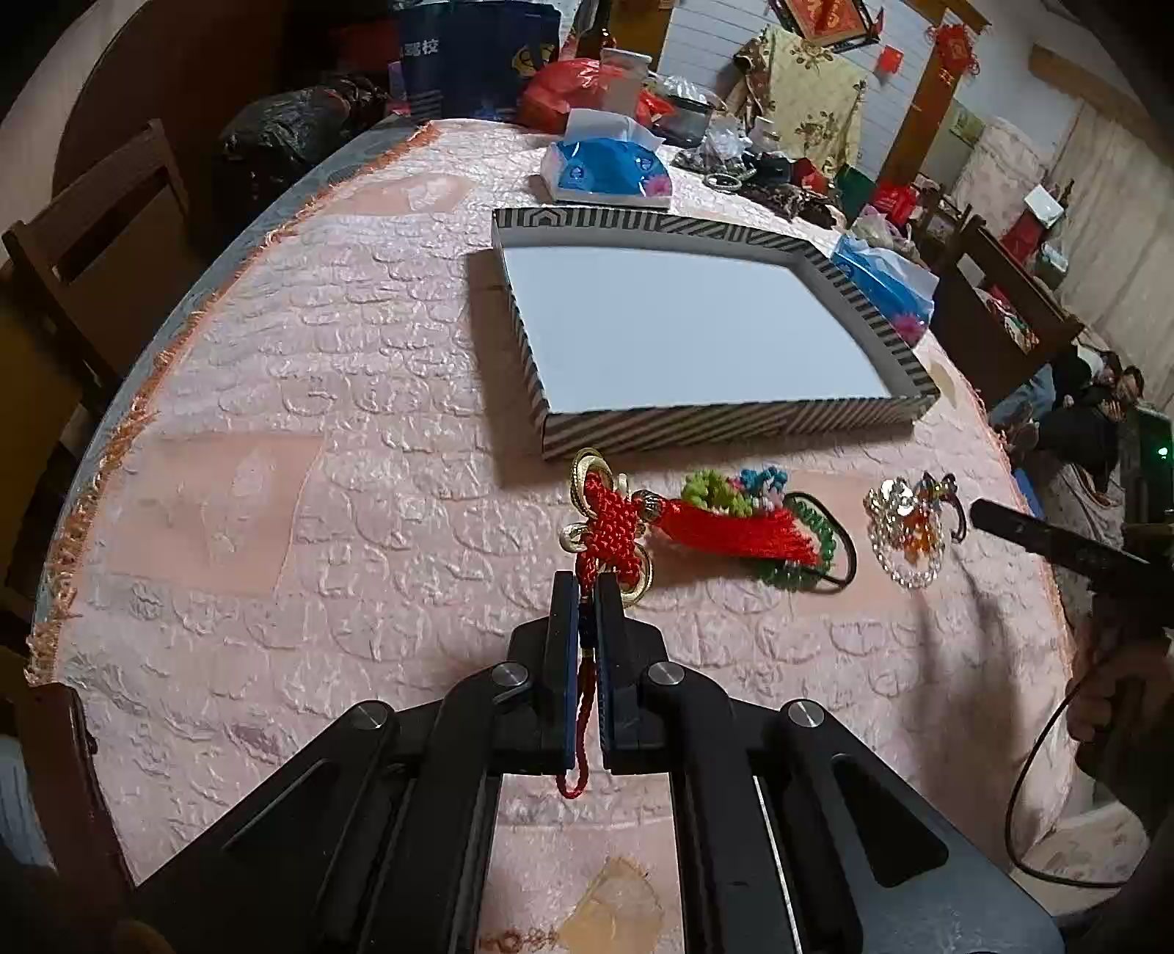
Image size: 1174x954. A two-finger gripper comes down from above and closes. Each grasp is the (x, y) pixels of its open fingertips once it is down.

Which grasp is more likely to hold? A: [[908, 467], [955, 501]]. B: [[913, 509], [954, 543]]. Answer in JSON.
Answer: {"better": "A", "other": "finger_hits_object"}

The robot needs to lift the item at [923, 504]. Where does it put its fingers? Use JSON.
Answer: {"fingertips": [[925, 467], [950, 536]]}

